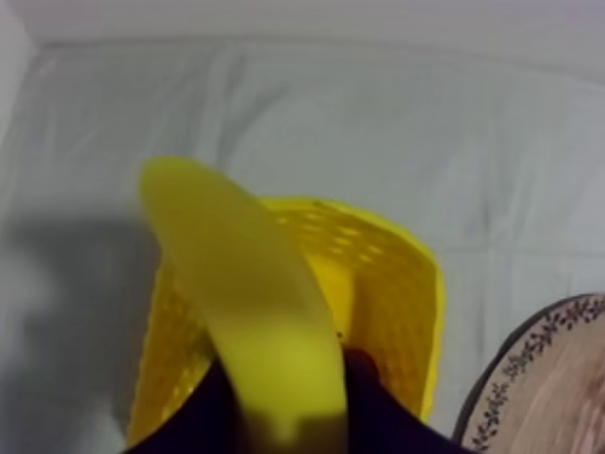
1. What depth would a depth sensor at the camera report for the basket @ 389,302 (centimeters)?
35.6 centimetres
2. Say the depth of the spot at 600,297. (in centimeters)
39.5 centimetres
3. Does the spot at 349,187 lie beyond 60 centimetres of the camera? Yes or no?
no
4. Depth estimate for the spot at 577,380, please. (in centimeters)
37.6 centimetres
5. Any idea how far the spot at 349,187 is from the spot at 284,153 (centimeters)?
6.9 centimetres
